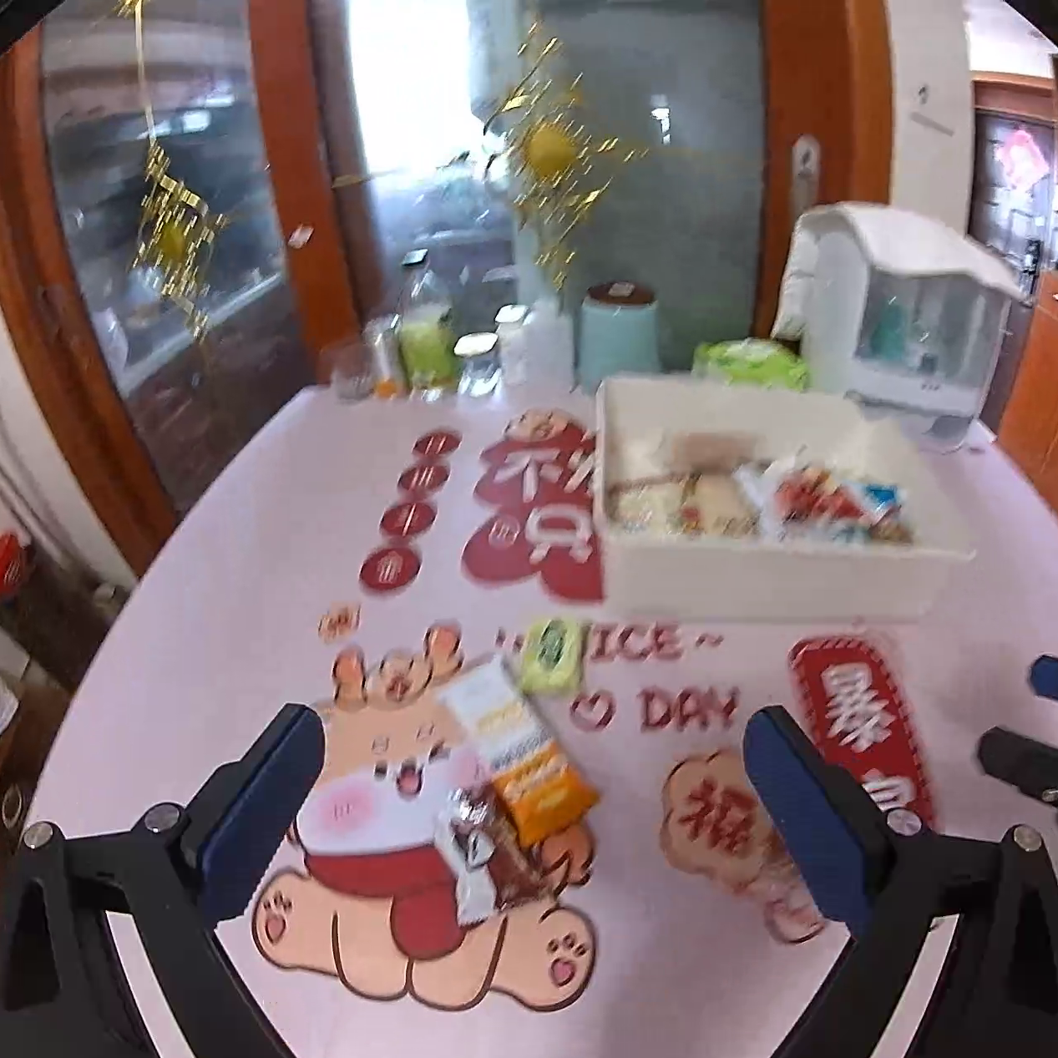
The white bin at (x=774, y=577) and the small green packet at (x=550, y=656): distance?
A: 0.068 m
B: 0.164 m
C: 0.106 m
B: 0.164 m
Can you estimate how wide the small green packet actually is?
A: 0.021 m
B: 0.010 m
C: 0.044 m
D: 0.005 m
C: 0.044 m
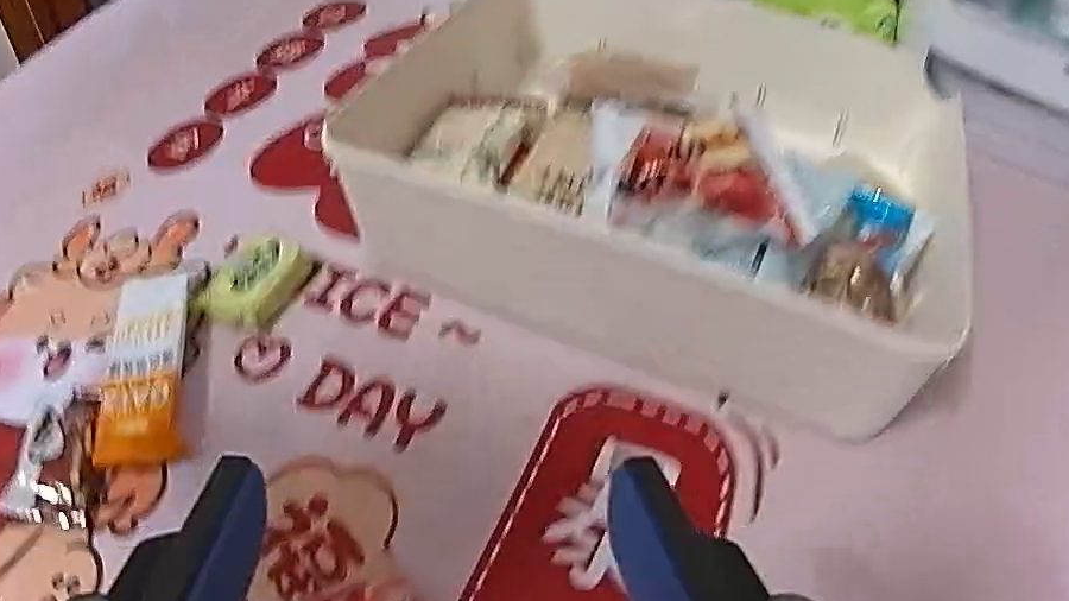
The white bin at (x=672, y=308) and the small green packet at (x=257, y=278): distance?
A: 0.395 m
B: 0.116 m
C: 0.214 m
D: 0.729 m
C: 0.214 m
